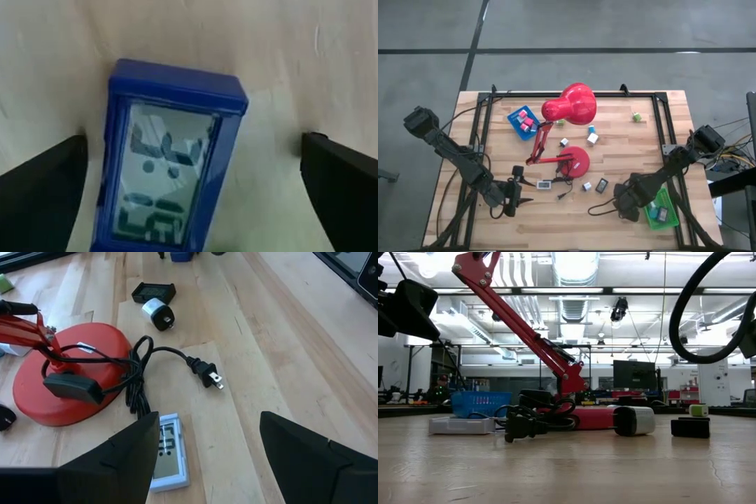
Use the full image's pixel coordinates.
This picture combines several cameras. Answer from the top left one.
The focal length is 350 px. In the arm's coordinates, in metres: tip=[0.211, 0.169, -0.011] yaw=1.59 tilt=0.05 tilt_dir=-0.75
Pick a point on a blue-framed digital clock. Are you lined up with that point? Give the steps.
Blue-framed digital clock: at (164, 167)
Going straight down, the gripper lands at: (203, 154)
Error right in the image ≈ -0.011 m
Error up in the image ≈ 0.001 m
Image right, in the arm's axes = (cos(yaw), sin(yaw)) = (cos(1.59), sin(1.59)) = (-0.019, 1.000)
Image up, in the arm's axes = (-sin(yaw), cos(yaw)) = (-1.000, -0.019)
Move = error right × image right + error up × image up = -0.011 × (-0.019, 1.000) + 0.001 × (-1.000, -0.019) = (-0.001, -0.011) m
Target = tip + move = (0.211, 0.169) + (-0.001, -0.011) = (0.210, 0.158) m
Distance to move = √((-0.001)² + (-0.011)²) = 0.011 m
Lined up (within 0.02 m)? 0.011 < 0.02, so yes
